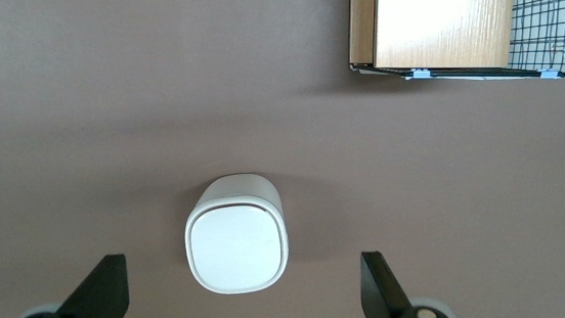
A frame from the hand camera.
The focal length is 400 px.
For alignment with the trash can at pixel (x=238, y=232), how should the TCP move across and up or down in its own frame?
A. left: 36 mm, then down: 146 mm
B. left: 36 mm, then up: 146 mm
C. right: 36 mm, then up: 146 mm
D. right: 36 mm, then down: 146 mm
A
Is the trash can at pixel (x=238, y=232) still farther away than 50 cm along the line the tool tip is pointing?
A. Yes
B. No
B
